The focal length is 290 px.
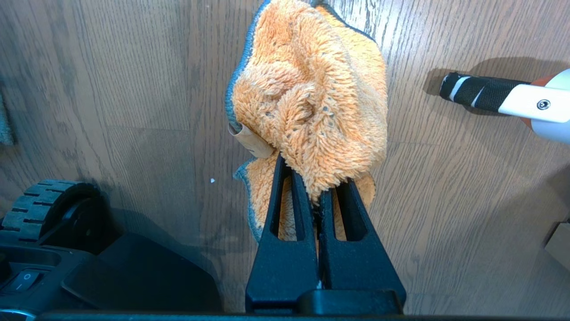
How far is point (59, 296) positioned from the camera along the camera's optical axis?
0.282 metres

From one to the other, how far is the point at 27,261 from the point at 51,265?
0.084ft

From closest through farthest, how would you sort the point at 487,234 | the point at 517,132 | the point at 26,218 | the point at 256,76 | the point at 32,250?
the point at 256,76 → the point at 32,250 → the point at 26,218 → the point at 517,132 → the point at 487,234

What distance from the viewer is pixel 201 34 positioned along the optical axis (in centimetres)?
37.5

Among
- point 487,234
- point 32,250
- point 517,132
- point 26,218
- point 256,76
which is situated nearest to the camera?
point 256,76

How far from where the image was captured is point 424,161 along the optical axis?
0.439 metres

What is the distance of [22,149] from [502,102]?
66.1cm

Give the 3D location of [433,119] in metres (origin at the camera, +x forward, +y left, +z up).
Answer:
(0.412, -0.214, 0.060)

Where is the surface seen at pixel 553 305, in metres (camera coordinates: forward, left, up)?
(0.561, -0.529, -0.286)

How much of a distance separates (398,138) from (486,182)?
168mm

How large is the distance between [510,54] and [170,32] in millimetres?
450

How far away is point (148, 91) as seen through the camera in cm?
40.7

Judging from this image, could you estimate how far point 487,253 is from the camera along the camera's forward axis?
20.10 inches

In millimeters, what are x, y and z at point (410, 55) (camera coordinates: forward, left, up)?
(378, -166, 140)

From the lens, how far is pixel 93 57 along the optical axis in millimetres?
391

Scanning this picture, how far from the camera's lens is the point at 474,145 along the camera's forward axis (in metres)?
0.428

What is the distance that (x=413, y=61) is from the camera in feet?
1.250

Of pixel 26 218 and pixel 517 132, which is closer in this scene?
pixel 26 218

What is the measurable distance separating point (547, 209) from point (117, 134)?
2.311 feet

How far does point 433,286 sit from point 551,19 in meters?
0.459

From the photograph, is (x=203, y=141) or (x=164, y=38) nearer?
(x=164, y=38)

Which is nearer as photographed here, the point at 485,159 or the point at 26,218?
the point at 26,218

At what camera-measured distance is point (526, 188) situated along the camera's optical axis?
456mm
